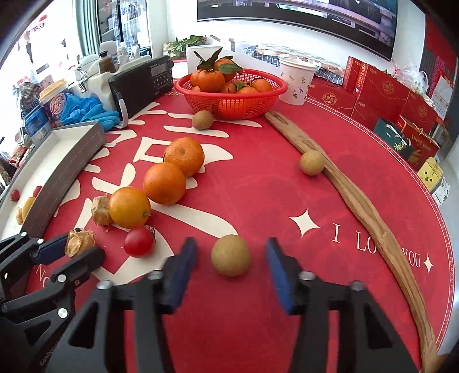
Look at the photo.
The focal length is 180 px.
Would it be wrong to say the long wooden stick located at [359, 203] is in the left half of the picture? yes
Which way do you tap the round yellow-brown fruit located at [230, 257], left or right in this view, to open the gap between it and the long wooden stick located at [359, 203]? left
